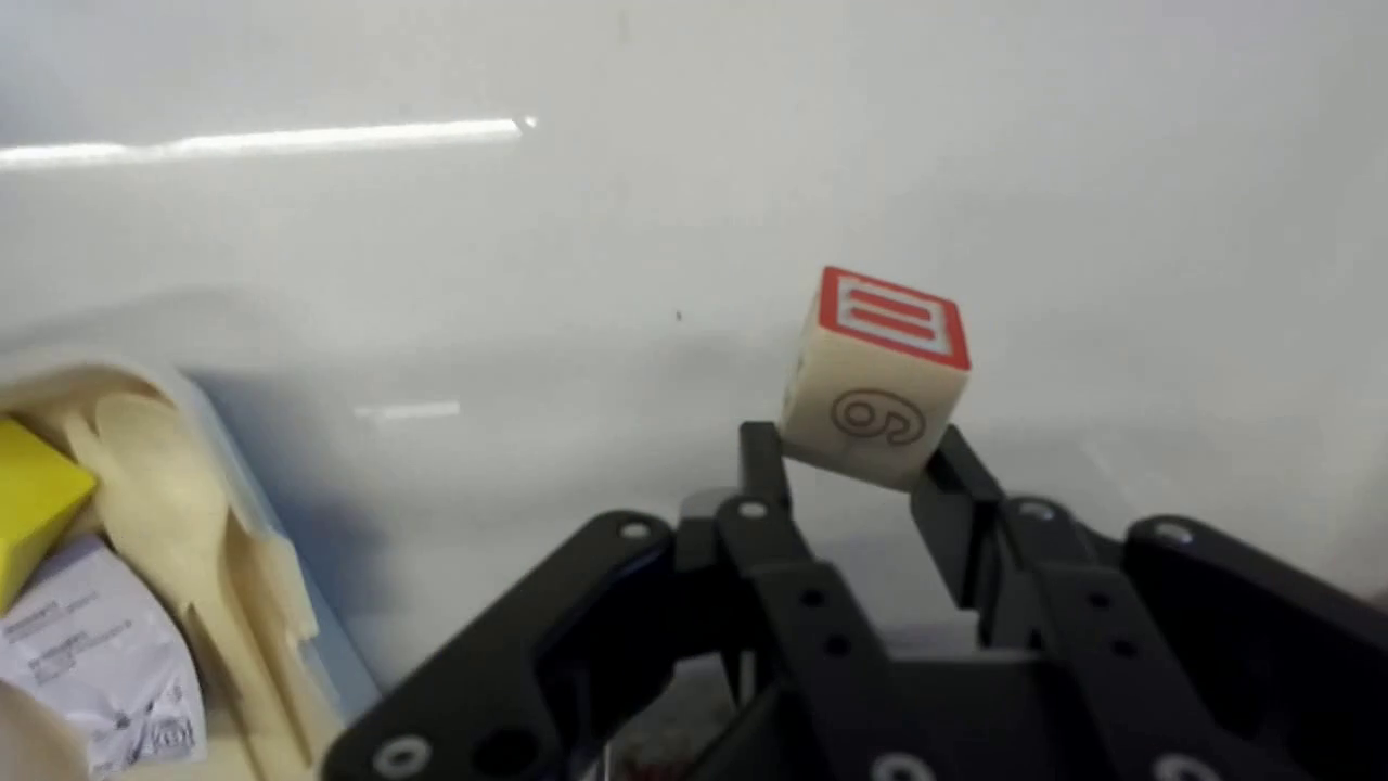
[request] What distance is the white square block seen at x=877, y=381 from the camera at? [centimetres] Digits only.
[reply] 14.5
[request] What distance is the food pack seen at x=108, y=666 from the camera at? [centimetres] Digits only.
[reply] 24.5
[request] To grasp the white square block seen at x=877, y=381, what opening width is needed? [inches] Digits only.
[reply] 1.2
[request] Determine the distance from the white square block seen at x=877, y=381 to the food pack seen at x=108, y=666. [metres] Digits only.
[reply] 0.251
